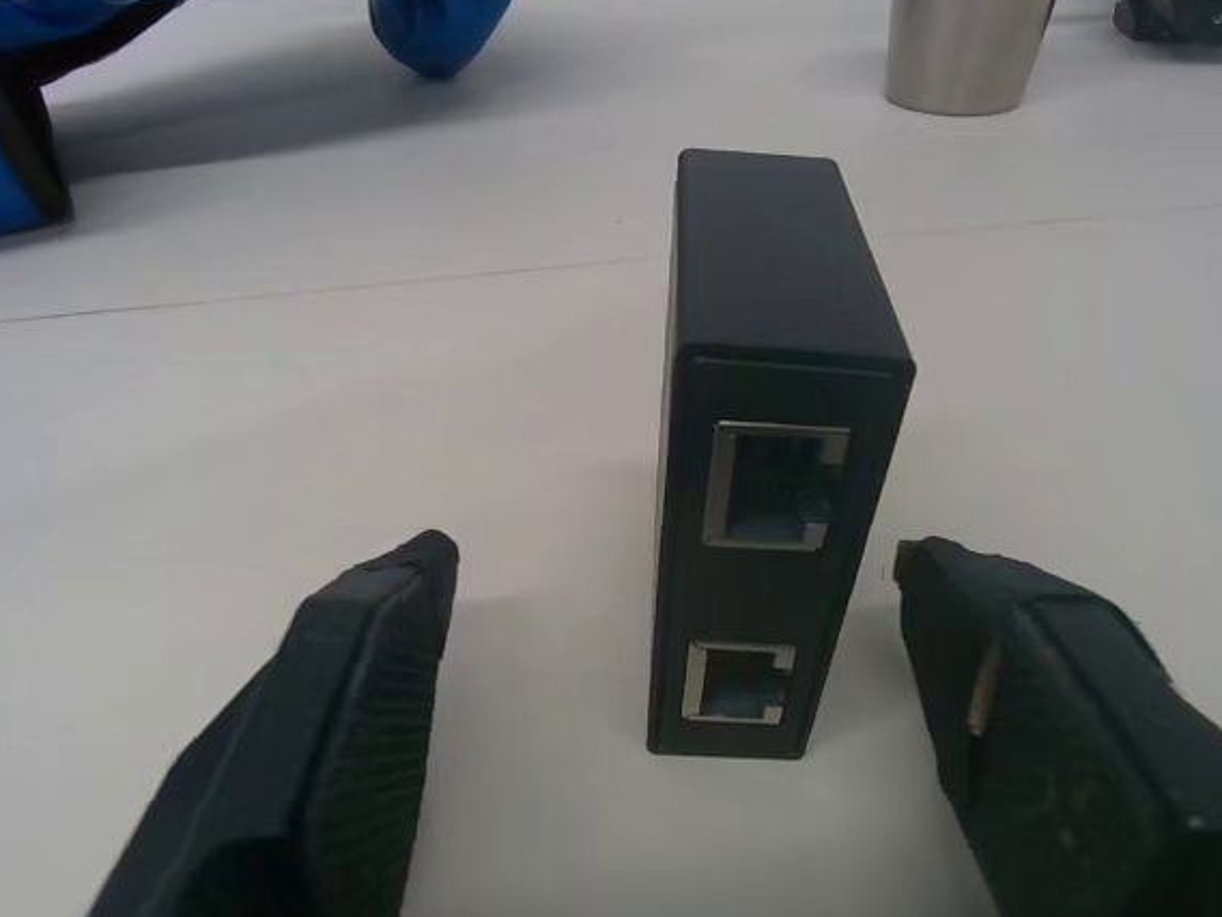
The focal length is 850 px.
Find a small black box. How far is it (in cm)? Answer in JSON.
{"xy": [788, 356], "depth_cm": 7.4}
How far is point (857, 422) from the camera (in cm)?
7.6
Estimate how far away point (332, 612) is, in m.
0.074
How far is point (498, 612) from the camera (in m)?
0.118
